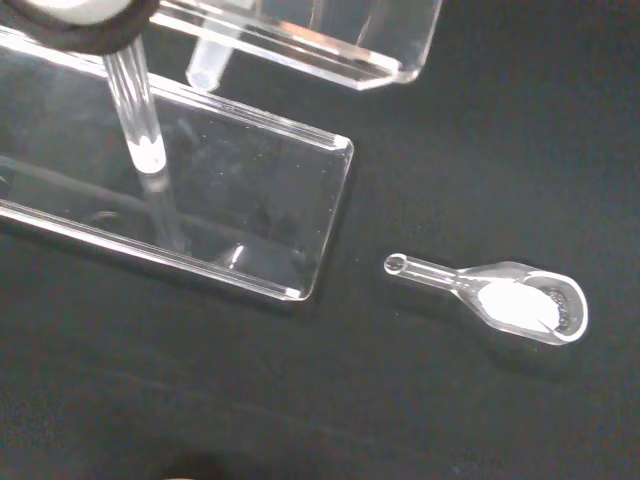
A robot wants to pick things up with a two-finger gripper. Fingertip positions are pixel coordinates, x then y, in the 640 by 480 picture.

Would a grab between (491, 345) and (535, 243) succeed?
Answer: Yes

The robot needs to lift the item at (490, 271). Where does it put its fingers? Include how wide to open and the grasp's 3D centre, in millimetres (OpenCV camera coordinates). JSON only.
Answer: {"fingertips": [[495, 355], [533, 234]], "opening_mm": 71, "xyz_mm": [100, 27, 320]}

